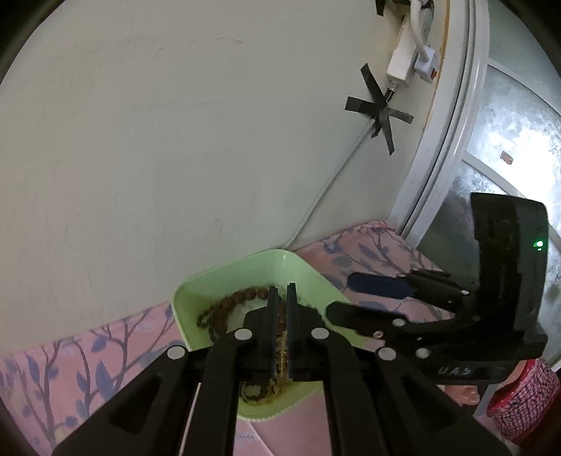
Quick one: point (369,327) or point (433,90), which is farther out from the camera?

point (433,90)

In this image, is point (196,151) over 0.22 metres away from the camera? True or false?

false

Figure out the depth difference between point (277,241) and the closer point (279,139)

0.101 metres

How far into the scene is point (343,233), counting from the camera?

0.405 metres

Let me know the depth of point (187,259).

0.221 metres

